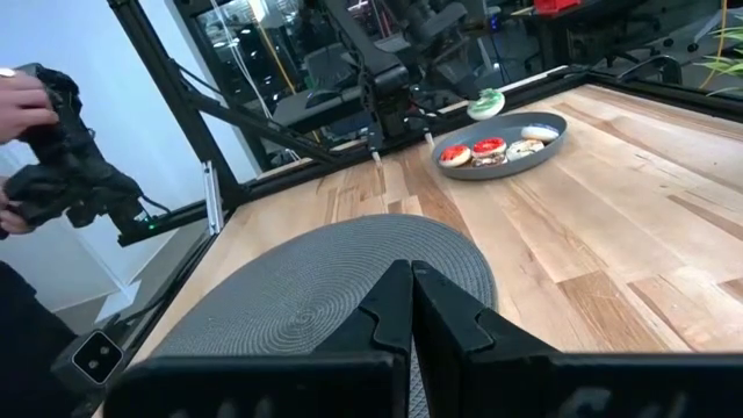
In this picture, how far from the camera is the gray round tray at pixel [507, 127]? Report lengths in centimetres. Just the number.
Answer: 61.9
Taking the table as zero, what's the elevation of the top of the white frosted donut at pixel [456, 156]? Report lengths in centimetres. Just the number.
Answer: 1.9
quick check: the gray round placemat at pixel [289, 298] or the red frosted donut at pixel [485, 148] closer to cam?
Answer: gray round placemat
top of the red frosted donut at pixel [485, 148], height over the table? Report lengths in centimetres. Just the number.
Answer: 1.9
